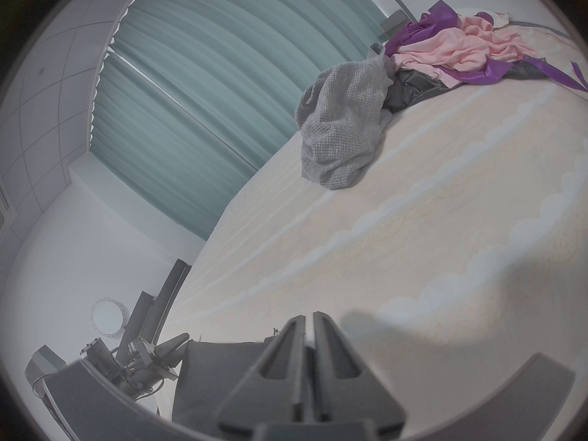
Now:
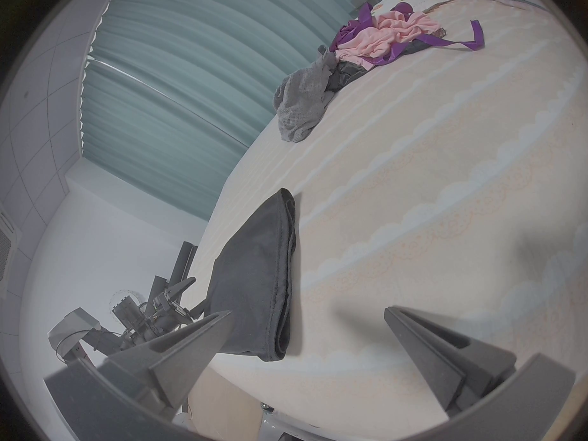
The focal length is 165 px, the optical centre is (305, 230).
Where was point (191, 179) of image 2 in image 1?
[193, 195]
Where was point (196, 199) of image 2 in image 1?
[196, 217]
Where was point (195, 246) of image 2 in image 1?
[188, 266]
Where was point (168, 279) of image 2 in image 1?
[154, 298]
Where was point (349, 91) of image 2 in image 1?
[431, 114]
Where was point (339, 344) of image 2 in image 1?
out of view
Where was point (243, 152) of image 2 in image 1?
[250, 174]
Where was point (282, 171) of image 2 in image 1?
[303, 245]
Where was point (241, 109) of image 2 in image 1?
[253, 128]
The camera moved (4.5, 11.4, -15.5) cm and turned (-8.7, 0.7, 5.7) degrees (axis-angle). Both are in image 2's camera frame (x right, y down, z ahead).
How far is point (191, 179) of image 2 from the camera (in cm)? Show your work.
Match in image 1: (193, 195)
Lens distortion: too large to triangulate
Estimated depth: about 183.0 cm
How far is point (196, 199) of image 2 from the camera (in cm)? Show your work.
Match in image 1: (196, 217)
Lens distortion: too large to triangulate
Estimated depth: about 212.5 cm
